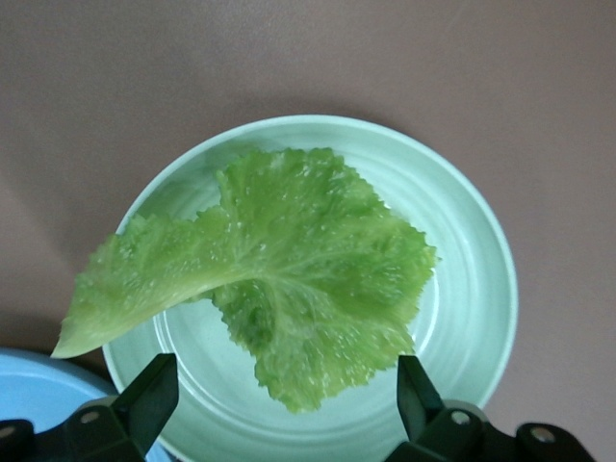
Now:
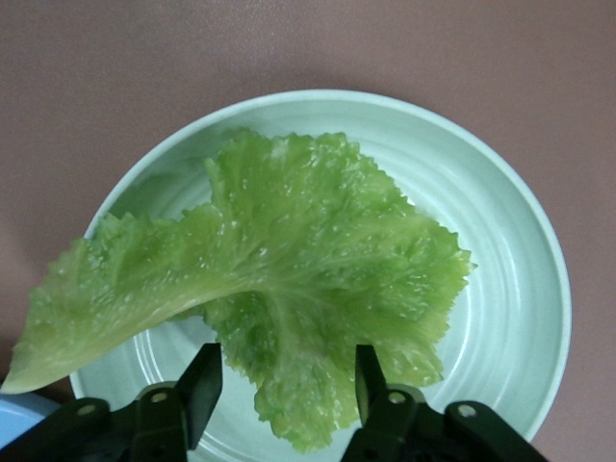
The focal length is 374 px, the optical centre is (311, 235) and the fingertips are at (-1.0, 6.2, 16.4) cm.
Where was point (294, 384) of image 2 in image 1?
[287, 356]
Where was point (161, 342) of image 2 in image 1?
[175, 320]
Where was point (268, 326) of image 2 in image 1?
[266, 308]
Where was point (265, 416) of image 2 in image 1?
[263, 382]
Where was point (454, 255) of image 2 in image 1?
[423, 250]
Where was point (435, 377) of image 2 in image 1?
[408, 351]
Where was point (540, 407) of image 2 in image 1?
[492, 377]
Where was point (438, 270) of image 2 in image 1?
[409, 263]
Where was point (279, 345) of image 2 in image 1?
[275, 324]
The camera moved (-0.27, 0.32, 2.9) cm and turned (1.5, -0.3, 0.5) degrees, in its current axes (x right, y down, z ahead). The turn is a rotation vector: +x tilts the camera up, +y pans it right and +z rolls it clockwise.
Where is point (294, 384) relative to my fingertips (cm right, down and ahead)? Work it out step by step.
Match in image 1: (287, 356)
Lens distortion: small
With the camera's turn undone = (287, 356) rotated by (-1.5, 0.3, -0.5) degrees = (290, 367)
Disparity in y = 367 - 384 = -17 px
Pixels from centre = 367 - 235 = 132 px
Depth = (focal length × move down - pixels from centre × move ahead) / disparity = (374 × 0.32 - 132 × 2.9) / (-17) = (119.68 - 382.8) / (-17) = -263.12 / (-17) = 15.5 cm
Right of the camera = (x - centre x) × depth / focal length = (294 - 311) × 15.5 / 374 = -0.7 cm
Down from the camera = (y - centre y) × depth / focal length = (384 - 235) × 15.5 / 374 = 6.2 cm
Offset = (right, down, depth) - fingertips = (-0.7, 6.2, 15.5) - (-1.0, 6.2, 16.4) = (0.3, 0.0, -0.9) cm
If I closed now, would that point be between the fingertips? yes
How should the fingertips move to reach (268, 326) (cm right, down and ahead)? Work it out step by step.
Match in image 1: (266, 308)
Lens distortion: small
With the camera's turn undone = (266, 308) rotated by (-1.5, 0.3, -0.5) degrees = (268, 319)
Disparity in y = 319 - 326 = -7 px, too small to triangulate
Estimated depth ≈ 14.6 cm
Right of the camera = (x - centre x) × depth / focal length = (268 - 311) × 14.6 / 374 = -1.7 cm
Down from the camera = (y - centre y) × depth / focal length = (326 - 235) × 14.6 / 374 = 3.6 cm
Offset = (right, down, depth) - fingertips = (-1.7, 3.6, 14.6) - (-1.0, 6.2, 16.4) = (-0.7, -2.6, -1.8) cm
If I closed now, would that point be between the fingertips? no
